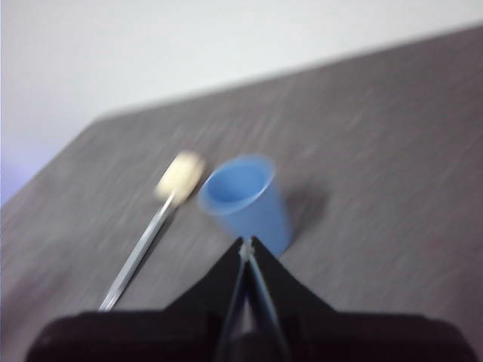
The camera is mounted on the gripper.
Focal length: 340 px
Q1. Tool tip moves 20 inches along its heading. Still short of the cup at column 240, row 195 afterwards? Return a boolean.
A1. False

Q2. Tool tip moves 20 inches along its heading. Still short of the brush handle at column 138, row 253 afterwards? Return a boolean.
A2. False

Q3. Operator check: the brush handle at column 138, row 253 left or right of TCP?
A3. Left!

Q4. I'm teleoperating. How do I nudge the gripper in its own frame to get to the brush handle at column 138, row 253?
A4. Left 6.1 inches / down 7.9 inches / forward 11.9 inches

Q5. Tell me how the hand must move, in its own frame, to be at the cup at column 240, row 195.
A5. Left 0.3 inches / down 3.7 inches / forward 10.2 inches

